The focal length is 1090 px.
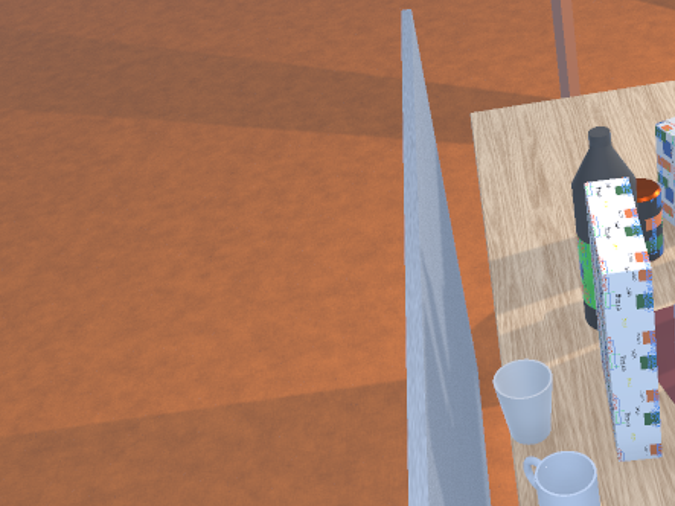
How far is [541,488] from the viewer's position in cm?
124.5

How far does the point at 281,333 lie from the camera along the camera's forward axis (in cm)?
291.2

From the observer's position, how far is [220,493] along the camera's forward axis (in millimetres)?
2467

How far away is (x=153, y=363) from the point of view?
2924 millimetres

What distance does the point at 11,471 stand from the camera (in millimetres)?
2689

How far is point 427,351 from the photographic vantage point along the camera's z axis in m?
1.305

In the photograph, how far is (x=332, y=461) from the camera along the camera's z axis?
8.100 feet

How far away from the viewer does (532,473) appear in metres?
1.325
